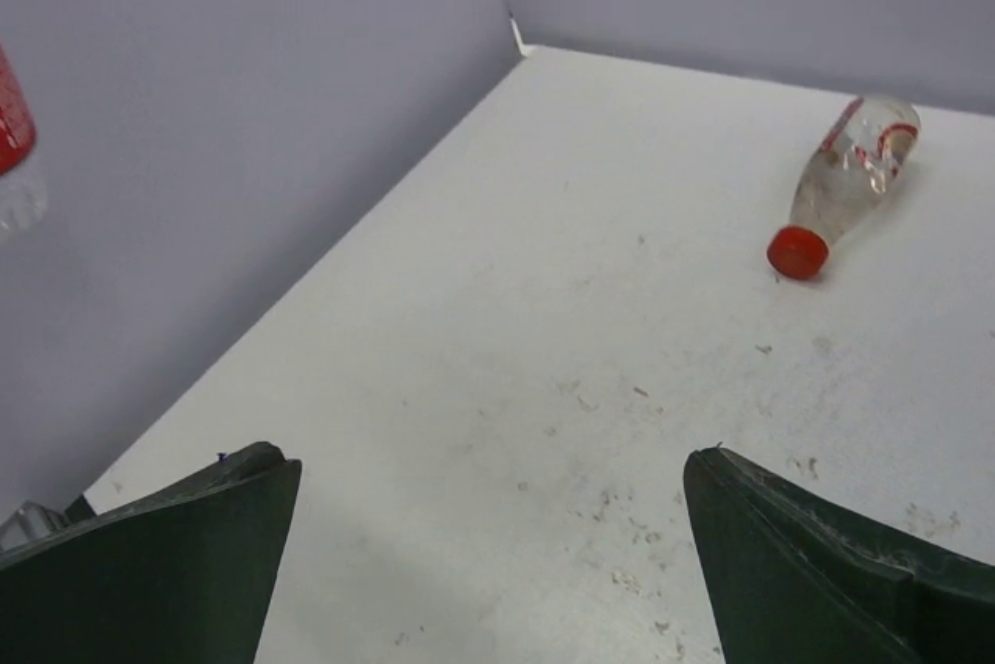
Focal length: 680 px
<question>What is the longest measurement of the bottle at column 854, row 165? Report lengths in cm.</question>
<answer>About 15.9 cm</answer>
<question>From this vantage point, how far off is the bottle at column 854, row 165? Report lengths in cm.</question>
<answer>About 49.4 cm</answer>
<question>I need the width of the bottle at column 854, row 165. Report lengths in cm.</question>
<answer>About 5.6 cm</answer>
<question>camera to the red cap distance pls
Report lengths in cm.</question>
<answer>About 48.6 cm</answer>
<question>Tell me the distance between the bottle at column 854, row 165 and the red cap at column 798, row 251. Report lengths in cm.</question>
<answer>About 8.0 cm</answer>
<question>Check whether the width of the red cap is under 2 cm. Write 1 for yes and 0 for no.</question>
<answer>0</answer>
